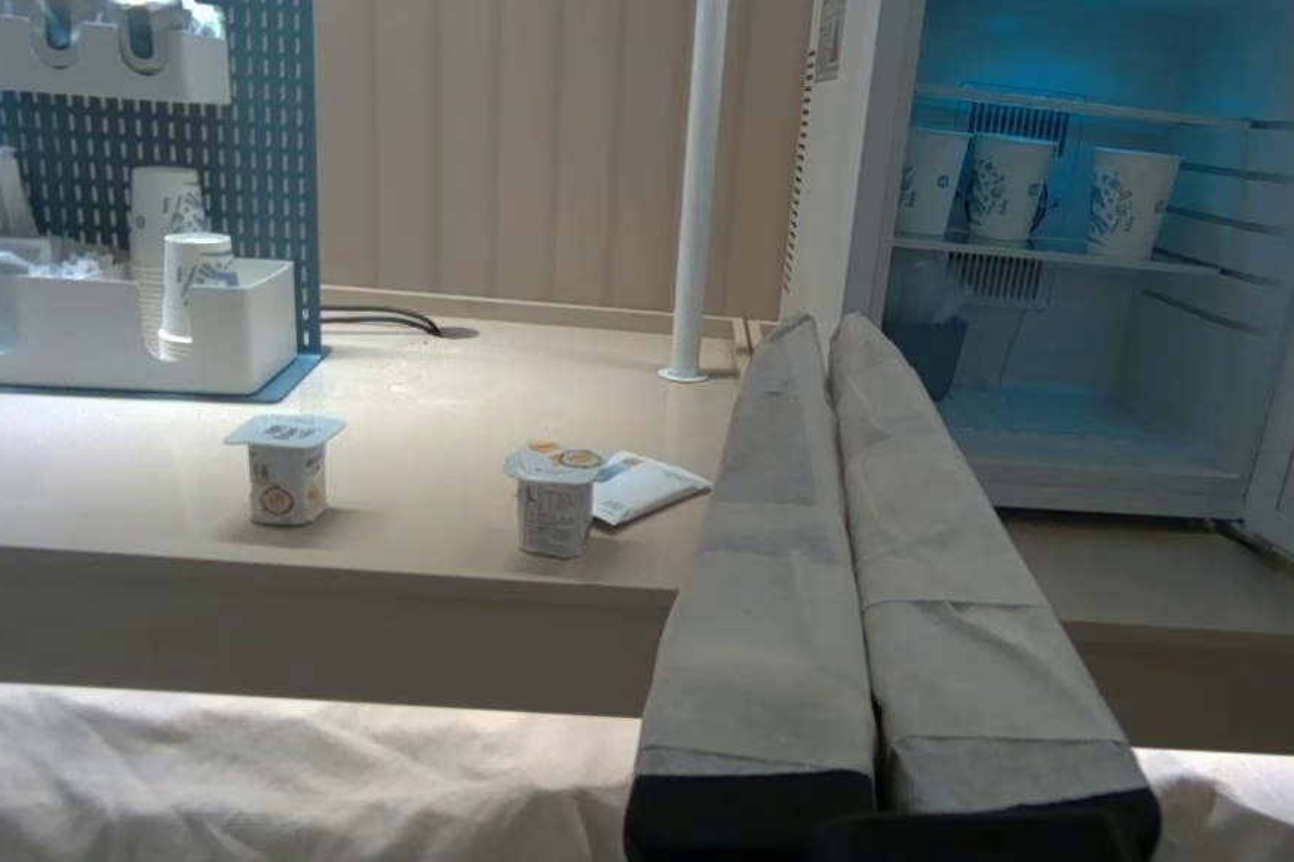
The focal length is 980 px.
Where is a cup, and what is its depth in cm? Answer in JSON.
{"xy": [1132, 177], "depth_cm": 80.0}
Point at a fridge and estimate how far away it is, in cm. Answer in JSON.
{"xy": [1238, 209], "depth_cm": 80.0}
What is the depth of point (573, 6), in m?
1.163
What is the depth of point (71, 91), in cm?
82.6
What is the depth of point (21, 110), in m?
0.903
